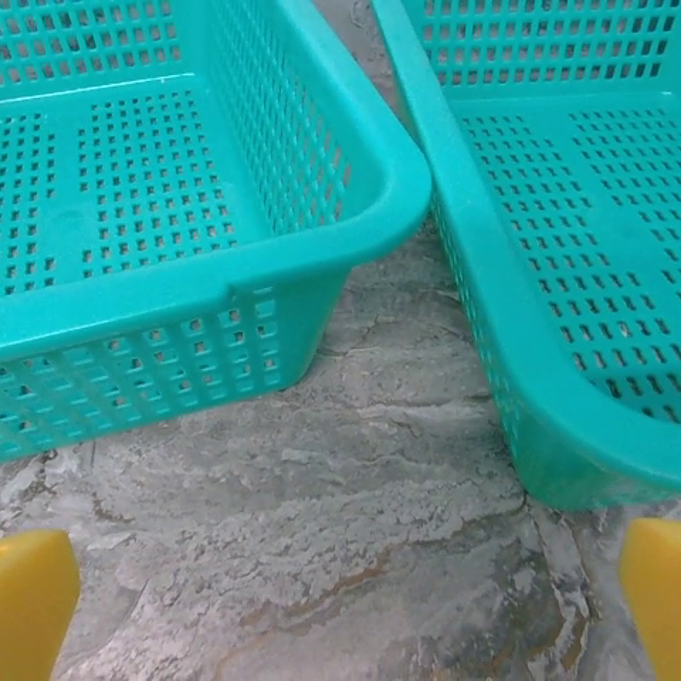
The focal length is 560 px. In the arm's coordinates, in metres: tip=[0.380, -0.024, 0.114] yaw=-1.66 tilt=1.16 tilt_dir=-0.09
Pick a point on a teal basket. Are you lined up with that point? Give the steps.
Teal basket: pixel (606, 141)
Spot straight below the gripper: (346, 671)
Gap right in the picture ≈ 0.166 m
Gap up in the picture ≈ 0.286 m
Picture right, in the arm's axes = (cos(yaw), sin(yaw)) = (cos(-1.66), sin(-1.66)) = (-0.089, -0.996)
Picture up, in the arm's axes = (-sin(yaw), cos(yaw)) = (0.996, -0.089)
Move = gap right * picture right + gap up * picture up = 0.166 * (-0.089, -0.996) + 0.286 * (0.996, -0.089) = (0.270, -0.191) m
Goal = tip + move = (0.380, -0.024) + (0.270, -0.191) = (0.650, -0.215) m
Distance to move = sqrt(0.270^2 + (-0.191)^2) = 0.331 m
Lined up (within 0.02 m)? 0.331 >= 0.02, so no
